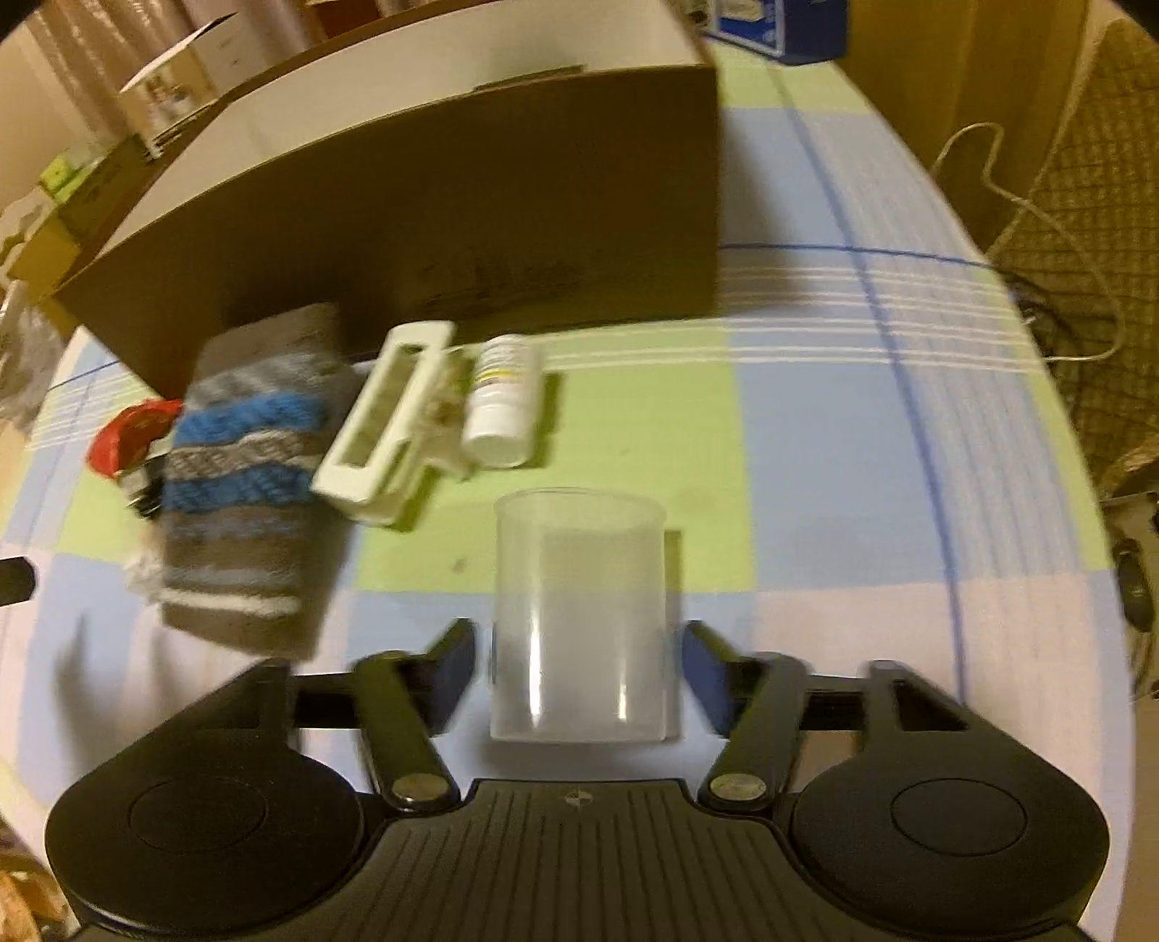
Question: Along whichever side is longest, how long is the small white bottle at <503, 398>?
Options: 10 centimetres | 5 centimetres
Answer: 5 centimetres

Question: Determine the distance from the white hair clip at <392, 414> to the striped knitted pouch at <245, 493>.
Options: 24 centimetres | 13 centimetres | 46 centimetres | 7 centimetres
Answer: 7 centimetres

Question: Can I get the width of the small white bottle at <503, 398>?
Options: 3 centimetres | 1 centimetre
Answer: 3 centimetres

